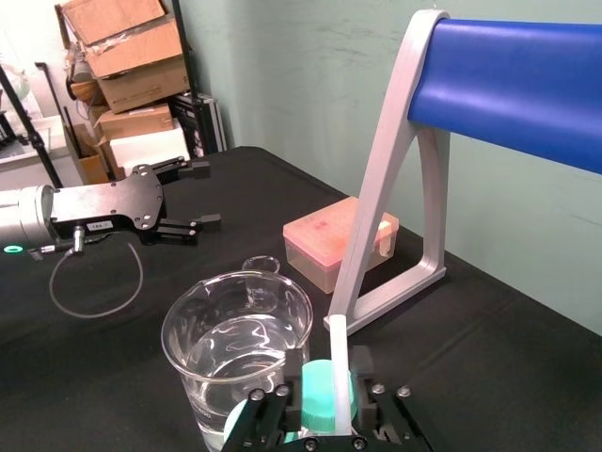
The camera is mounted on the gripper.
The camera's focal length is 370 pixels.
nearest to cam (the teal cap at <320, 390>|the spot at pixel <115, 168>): The teal cap at <320, 390>
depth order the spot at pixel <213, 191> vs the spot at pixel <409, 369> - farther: The spot at pixel <213, 191>
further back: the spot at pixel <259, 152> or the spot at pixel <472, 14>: The spot at pixel <259, 152>
